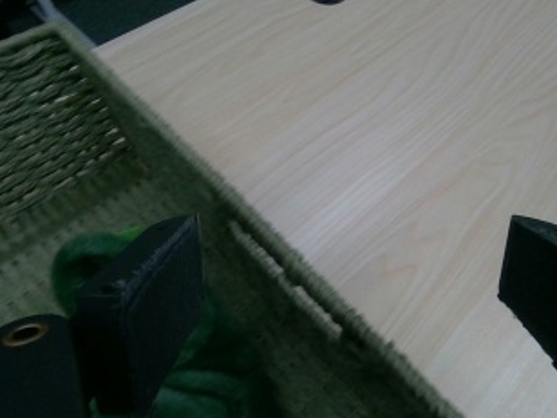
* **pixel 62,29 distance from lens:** 0.241 meters.
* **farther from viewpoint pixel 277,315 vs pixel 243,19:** Pixel 243,19.
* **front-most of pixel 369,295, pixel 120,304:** Pixel 120,304.
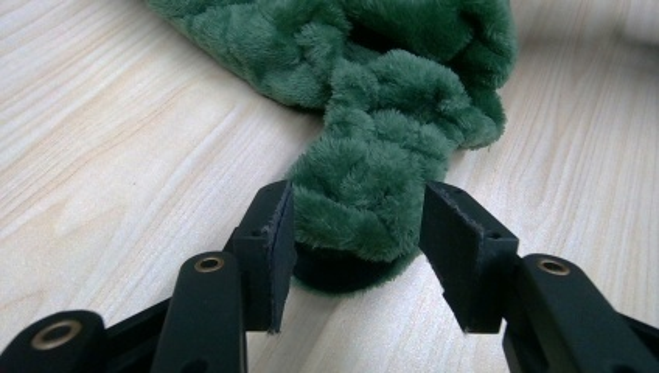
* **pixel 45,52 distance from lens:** 0.176 meters.
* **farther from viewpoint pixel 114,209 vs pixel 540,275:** Pixel 114,209.
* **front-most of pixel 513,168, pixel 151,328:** Pixel 151,328.
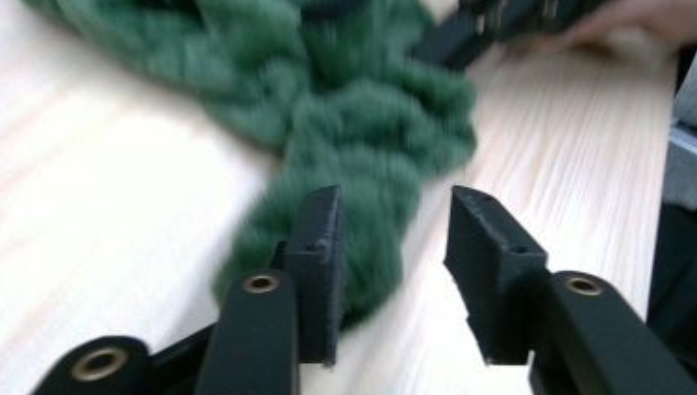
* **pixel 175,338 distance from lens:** 0.150 meters.
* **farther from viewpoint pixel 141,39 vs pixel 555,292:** Pixel 141,39.
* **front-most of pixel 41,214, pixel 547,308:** Pixel 547,308.
